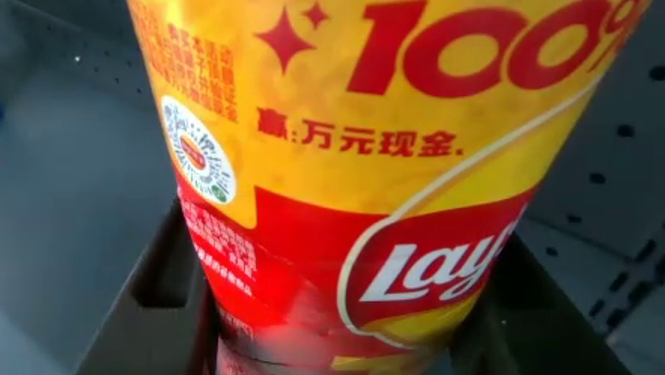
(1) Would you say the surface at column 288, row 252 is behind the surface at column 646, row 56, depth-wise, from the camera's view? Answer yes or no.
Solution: no
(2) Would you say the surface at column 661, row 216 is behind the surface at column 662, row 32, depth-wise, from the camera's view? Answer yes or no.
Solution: yes
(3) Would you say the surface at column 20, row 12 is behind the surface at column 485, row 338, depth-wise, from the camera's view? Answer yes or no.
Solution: yes
